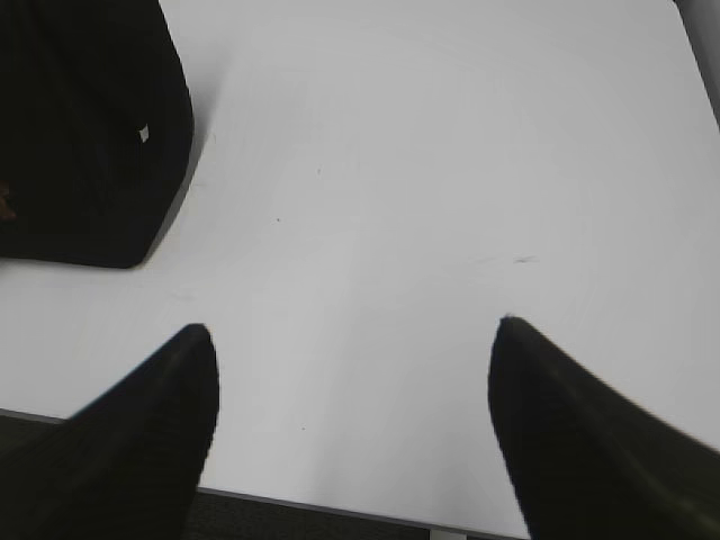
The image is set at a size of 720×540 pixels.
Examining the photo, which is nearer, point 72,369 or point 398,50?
point 72,369

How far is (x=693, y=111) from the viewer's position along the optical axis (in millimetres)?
461

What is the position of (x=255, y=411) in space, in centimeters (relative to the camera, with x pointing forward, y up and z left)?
(34.1, -9.9, 6.6)

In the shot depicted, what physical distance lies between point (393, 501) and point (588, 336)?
161 millimetres

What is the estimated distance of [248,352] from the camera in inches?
14.23

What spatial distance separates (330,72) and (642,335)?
0.331 m

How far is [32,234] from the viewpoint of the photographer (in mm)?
355

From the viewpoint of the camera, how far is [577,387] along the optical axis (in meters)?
0.088

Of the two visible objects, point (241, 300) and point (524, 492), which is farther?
point (241, 300)

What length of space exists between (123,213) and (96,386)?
0.114m

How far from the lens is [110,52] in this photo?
0.322 m

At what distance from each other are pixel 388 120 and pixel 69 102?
24.4 centimetres

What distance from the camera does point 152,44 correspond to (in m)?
0.340

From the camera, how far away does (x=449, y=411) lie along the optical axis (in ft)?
1.094

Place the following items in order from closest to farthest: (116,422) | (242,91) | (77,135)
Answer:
(116,422) → (77,135) → (242,91)

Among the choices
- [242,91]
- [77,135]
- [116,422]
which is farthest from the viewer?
[242,91]

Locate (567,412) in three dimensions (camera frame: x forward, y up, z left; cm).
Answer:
(8.6, -2.5, -3.2)

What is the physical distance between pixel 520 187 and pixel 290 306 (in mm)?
196

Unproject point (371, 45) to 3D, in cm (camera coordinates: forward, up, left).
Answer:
(51.6, 19.0, -0.9)

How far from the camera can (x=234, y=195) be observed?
42.9 cm

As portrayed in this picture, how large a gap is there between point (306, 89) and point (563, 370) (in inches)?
17.08

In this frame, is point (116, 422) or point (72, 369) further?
point (72, 369)

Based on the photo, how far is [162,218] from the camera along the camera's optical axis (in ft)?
1.299
